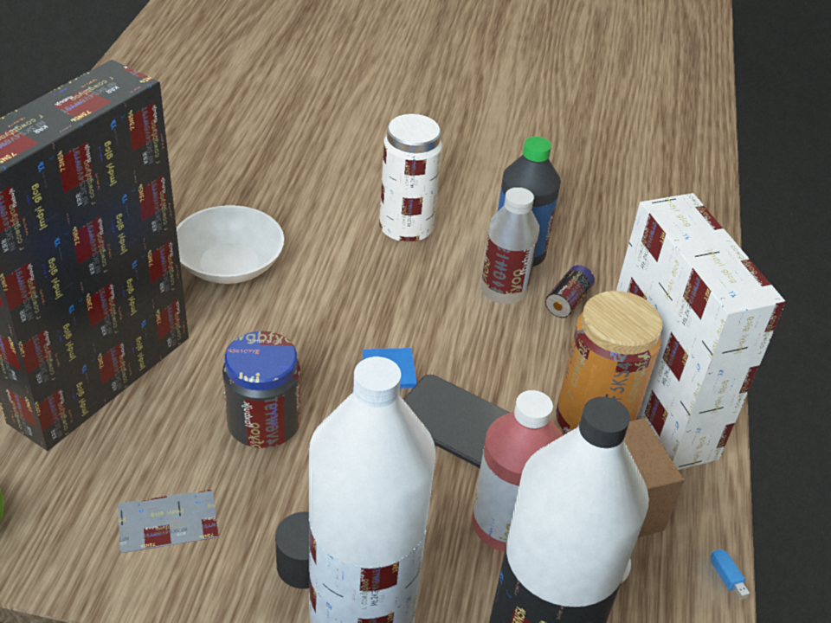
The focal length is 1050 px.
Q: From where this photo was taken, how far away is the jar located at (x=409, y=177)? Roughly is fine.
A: From the look of it, the jar located at (x=409, y=177) is 119 cm from the camera.
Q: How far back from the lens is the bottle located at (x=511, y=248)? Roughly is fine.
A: The camera sees the bottle located at (x=511, y=248) at a depth of 114 cm.
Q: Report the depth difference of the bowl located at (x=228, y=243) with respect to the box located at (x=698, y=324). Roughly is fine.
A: Seen from the camera, the bowl located at (x=228, y=243) lies further off than the box located at (x=698, y=324) by about 30 cm.
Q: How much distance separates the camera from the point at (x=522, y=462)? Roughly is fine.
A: The point at (x=522, y=462) sits 88 cm from the camera.
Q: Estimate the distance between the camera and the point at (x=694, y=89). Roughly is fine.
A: The camera is separated from the point at (x=694, y=89) by 157 cm.
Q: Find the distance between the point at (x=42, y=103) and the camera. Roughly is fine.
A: From where the picture was taken, the point at (x=42, y=103) is about 87 cm away.
